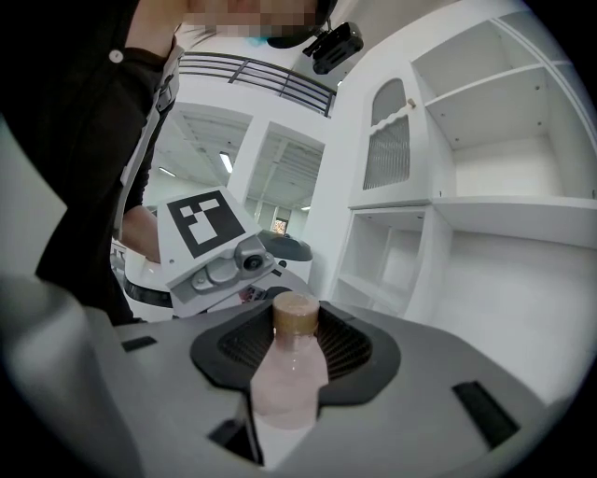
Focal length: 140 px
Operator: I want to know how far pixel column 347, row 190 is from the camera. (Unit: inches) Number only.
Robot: 40
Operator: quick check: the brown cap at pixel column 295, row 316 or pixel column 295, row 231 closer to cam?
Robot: brown cap at pixel column 295, row 316
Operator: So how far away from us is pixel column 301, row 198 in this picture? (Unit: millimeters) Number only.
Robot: 4957
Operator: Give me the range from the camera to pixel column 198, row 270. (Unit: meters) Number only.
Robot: 0.10
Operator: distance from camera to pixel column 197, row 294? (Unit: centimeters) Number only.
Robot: 9
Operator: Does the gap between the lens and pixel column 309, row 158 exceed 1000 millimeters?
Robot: yes
